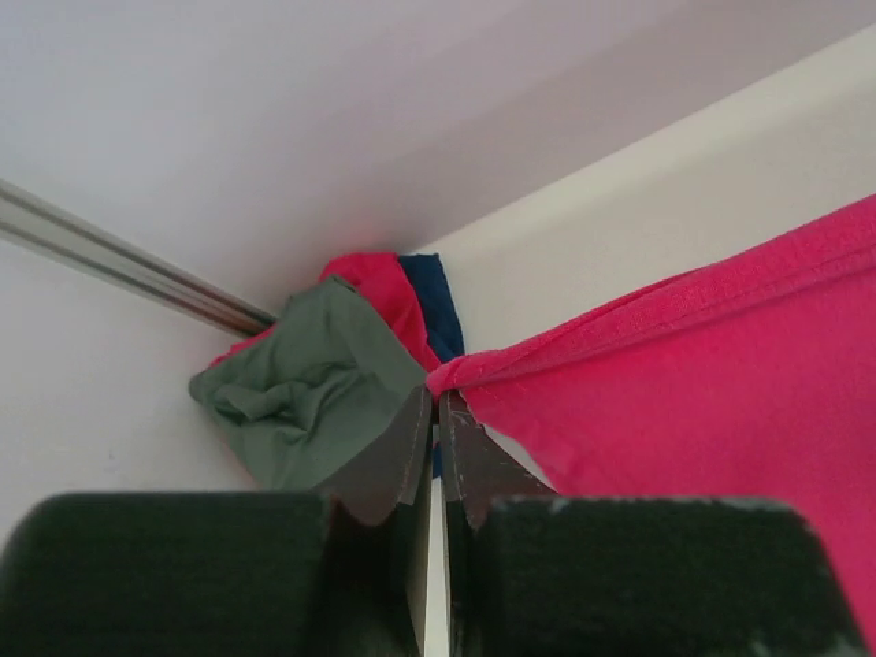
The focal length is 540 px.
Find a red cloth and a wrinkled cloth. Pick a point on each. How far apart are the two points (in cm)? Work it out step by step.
Red cloth: pixel (375, 274), depth ≈ 54.3 cm
Wrinkled cloth: pixel (305, 397), depth ≈ 50.9 cm
Gap across the image ≈ 13.6 cm
Depth gap = 54.3 − 50.9 = 3.4 cm
Straight-line distance = √(gap across the image² + depth gap²) = √(13.6² + 3.4²) = 14.0 cm
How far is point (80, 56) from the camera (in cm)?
33.0
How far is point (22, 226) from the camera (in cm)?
40.1
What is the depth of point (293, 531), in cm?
3.2
